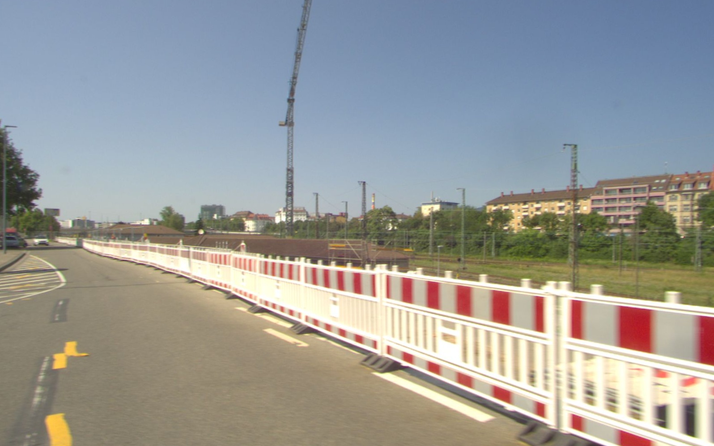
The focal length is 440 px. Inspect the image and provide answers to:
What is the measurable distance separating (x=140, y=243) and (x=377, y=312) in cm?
1863

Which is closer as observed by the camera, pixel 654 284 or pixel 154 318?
pixel 154 318

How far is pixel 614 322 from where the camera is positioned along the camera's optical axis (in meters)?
30.5

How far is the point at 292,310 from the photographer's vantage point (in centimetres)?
727

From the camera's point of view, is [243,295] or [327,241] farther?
[327,241]

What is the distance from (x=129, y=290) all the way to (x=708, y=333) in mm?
28088

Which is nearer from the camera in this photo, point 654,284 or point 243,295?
point 243,295

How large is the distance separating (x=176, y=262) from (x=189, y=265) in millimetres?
2526

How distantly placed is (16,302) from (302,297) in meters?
7.68

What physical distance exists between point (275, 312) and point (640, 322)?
28.3 metres

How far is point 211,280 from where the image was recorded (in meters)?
12.2

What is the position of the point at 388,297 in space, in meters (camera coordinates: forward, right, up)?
(4.81, 0.33, -0.79)

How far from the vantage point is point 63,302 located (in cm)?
985

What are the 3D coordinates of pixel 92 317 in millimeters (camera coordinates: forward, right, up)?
(7880, -4906, -1684)

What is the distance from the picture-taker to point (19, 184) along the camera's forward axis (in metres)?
48.5

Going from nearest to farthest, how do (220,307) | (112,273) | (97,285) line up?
1. (220,307)
2. (97,285)
3. (112,273)

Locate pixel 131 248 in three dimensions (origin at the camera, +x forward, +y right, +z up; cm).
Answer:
(2507, -1323, -145)

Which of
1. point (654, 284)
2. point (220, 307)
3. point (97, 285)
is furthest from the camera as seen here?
point (654, 284)

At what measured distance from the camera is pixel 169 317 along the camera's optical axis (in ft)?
26.0

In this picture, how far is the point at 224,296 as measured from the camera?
1066cm

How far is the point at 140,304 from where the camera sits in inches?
366

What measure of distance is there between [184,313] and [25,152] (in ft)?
202

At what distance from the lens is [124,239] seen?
2834 cm
